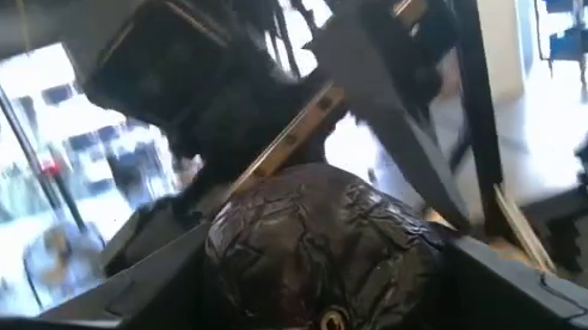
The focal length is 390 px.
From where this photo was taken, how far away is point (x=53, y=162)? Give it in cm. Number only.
398.3
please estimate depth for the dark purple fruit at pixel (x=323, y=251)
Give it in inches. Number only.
3.2
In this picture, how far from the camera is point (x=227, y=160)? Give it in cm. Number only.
17.1
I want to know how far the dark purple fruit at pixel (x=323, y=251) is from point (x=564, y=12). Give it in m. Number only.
4.657
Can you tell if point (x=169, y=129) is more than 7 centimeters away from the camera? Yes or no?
Yes.
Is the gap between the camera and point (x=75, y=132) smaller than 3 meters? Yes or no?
No.
